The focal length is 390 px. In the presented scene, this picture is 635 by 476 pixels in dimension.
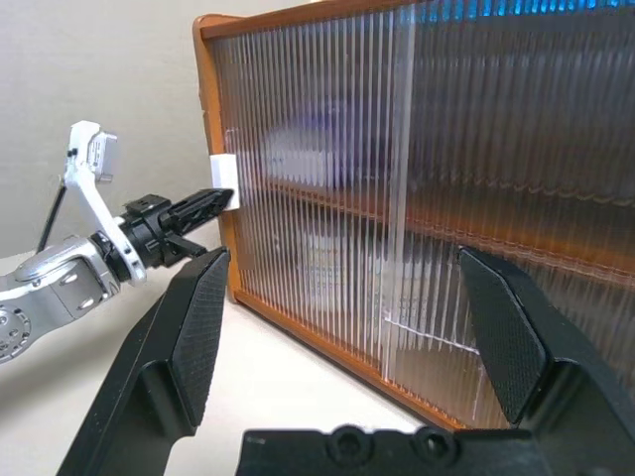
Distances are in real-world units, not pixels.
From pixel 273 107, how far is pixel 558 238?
0.751 feet

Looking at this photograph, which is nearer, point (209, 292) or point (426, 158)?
point (209, 292)

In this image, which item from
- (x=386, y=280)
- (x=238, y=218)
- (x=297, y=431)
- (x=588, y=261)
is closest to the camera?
(x=297, y=431)

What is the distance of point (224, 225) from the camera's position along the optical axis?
425 millimetres

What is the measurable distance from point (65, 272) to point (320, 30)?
0.818ft

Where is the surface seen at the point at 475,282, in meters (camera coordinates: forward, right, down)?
(0.099, 0.041, 0.011)

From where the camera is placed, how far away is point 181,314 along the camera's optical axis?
7.7cm

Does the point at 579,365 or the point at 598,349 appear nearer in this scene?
the point at 579,365

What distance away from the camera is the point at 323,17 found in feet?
0.843

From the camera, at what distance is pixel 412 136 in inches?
9.38

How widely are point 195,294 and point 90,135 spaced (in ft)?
0.883

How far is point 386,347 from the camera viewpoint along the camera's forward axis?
1.003 feet

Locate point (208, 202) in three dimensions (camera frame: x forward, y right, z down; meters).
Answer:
(0.379, -0.100, -0.033)

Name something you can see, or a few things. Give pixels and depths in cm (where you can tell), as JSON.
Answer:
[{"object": "pale white bottle", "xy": [332, 271], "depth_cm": 33.0}, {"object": "blurred purple box", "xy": [310, 149]}]

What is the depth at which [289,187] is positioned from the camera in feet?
1.116

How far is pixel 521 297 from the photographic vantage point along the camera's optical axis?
80 millimetres

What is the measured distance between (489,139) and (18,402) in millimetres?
409

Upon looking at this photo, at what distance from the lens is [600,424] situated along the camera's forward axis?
0.061 meters
